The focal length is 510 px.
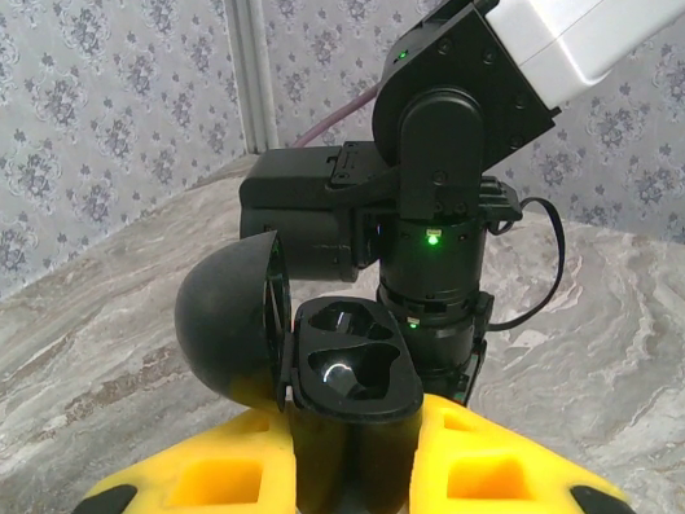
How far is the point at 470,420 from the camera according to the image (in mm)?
79

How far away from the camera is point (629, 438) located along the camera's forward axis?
371mm

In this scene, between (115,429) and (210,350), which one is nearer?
(210,350)

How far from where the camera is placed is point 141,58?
2.109 ft

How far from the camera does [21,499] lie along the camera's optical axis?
0.353m

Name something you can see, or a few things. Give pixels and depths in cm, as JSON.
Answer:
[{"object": "open charging case", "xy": [350, 365], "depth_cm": 8.7}]

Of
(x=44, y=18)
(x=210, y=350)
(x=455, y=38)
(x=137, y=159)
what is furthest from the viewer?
(x=137, y=159)

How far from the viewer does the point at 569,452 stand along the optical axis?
36.3 cm

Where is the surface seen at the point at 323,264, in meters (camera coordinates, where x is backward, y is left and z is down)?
(-0.262, 0.010, 0.004)

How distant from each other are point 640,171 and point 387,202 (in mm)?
508

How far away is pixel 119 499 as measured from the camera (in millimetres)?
61

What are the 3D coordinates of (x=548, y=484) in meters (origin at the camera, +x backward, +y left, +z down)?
(-0.062, -0.025, 0.028)

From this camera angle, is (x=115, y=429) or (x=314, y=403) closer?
(x=314, y=403)

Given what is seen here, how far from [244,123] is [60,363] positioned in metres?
0.508

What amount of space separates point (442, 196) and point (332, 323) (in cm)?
12.8

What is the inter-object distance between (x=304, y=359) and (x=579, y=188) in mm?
668

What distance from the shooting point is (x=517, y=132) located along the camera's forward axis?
0.678ft

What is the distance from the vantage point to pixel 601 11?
0.181 meters
